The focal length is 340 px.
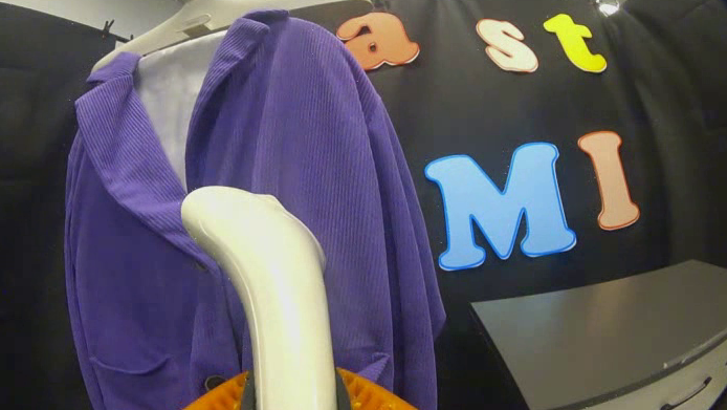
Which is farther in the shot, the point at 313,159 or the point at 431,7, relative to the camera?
the point at 431,7

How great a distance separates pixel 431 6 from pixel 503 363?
1078 millimetres

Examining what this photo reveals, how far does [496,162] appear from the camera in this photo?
0.80 meters

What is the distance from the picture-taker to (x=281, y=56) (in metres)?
0.28

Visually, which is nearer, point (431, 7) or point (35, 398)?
point (35, 398)

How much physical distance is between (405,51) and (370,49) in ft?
0.33

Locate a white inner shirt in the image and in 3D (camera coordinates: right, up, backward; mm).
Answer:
(174, 95), at (-184, 131, -293)

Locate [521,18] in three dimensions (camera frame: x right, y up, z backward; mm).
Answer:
(541, 672, -854)

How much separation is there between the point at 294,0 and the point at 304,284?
0.35 meters

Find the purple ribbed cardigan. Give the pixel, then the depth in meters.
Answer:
[293, 179], 0.262 meters

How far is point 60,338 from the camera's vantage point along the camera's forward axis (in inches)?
21.29

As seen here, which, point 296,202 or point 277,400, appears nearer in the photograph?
point 277,400

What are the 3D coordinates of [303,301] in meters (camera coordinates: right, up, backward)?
(-0.022, -0.042, -0.124)

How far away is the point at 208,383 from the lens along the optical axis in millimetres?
221

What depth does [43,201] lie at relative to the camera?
1.910 feet

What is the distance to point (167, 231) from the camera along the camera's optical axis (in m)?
0.22

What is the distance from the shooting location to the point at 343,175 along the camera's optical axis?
0.862 feet

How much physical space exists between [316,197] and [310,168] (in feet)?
0.09

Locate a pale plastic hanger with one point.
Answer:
(230, 12)

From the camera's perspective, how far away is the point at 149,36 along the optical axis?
1.096ft

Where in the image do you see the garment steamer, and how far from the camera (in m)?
(283, 337), 0.112 m
